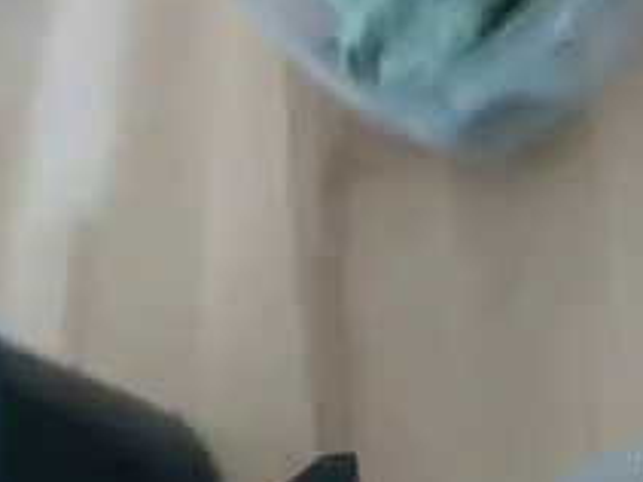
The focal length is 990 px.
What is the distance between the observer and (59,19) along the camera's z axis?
42.6cm

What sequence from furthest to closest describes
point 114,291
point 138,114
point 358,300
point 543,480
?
point 138,114, point 114,291, point 358,300, point 543,480

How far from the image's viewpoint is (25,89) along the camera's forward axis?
41.6 centimetres

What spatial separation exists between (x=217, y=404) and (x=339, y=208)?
0.224ft

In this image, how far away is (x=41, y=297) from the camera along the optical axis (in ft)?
1.171

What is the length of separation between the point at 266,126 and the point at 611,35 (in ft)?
0.380

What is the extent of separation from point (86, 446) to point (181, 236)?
109mm

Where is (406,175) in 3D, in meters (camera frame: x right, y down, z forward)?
(0.025, -0.019, 0.290)

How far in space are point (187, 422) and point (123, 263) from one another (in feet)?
0.227

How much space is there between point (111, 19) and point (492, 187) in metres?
0.198

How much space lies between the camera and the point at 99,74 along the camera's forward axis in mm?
394

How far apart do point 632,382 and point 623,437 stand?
14 millimetres

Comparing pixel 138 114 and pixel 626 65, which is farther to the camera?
pixel 138 114

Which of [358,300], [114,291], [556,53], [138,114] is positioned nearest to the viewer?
[556,53]

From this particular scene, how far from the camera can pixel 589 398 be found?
0.231m

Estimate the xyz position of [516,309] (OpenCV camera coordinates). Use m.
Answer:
(0.051, 0.018, 0.252)

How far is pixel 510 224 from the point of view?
0.866 ft

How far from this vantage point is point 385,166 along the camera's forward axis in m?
0.296

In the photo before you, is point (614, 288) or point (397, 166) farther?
point (397, 166)

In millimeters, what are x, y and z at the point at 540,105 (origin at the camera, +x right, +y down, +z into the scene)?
(60, -36, 266)

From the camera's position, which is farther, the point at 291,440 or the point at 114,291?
the point at 114,291

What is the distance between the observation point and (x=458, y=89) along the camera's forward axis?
0.253 m

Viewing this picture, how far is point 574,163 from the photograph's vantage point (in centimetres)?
26.1
